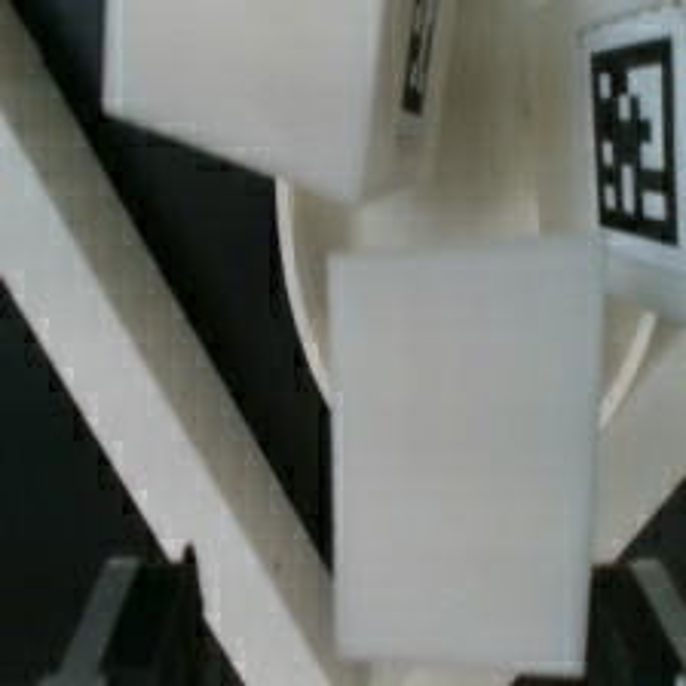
1. Find how much deeper the spot at (102,139) is than the spot at (558,356) in this image.
a. 91 mm b. 168 mm
a.
2. For this image, determine the depth of the spot at (261,243).
a. 157 mm b. 307 mm
a.
3. Would you say the spot at (93,59) or the spot at (411,650) is farther from the camera?
a. the spot at (93,59) b. the spot at (411,650)
a.
